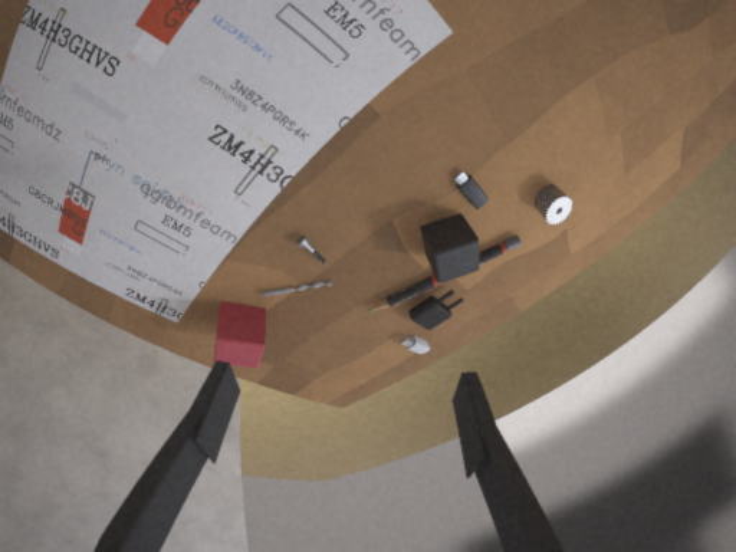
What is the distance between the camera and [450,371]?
2162mm

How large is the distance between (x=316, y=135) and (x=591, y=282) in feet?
7.172

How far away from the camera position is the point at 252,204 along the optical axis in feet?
0.596

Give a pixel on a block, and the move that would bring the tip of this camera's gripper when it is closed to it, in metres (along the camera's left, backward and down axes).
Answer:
[240, 334], offset (0.085, -0.096, -0.002)

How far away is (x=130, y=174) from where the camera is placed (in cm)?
14.4

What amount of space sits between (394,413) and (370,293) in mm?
2640

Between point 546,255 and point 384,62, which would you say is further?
point 546,255

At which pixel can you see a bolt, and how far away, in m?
(309, 247), 0.209 m

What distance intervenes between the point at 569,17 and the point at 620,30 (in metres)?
0.053

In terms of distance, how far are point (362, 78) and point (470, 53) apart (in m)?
0.062

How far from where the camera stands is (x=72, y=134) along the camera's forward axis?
0.113 meters

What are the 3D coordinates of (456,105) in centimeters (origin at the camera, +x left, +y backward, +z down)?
(-5.1, -15.9, -9.9)

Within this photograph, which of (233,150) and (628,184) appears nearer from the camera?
(233,150)

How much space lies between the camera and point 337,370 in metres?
0.350

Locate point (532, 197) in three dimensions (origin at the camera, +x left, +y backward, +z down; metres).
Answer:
(-0.129, -0.219, -0.062)

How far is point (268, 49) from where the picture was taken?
120 millimetres

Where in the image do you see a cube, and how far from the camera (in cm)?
[450, 247], 19.8 cm

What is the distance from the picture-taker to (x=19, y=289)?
0.314 meters

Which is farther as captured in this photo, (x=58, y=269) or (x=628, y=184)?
(x=628, y=184)

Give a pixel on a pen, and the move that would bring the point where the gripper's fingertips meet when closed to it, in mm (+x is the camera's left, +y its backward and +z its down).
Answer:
(431, 281), offset (-63, -129, -42)

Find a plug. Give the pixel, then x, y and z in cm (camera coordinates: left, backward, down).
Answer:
(470, 190), at (-6.9, -19.8, -5.7)

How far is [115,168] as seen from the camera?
0.138 metres
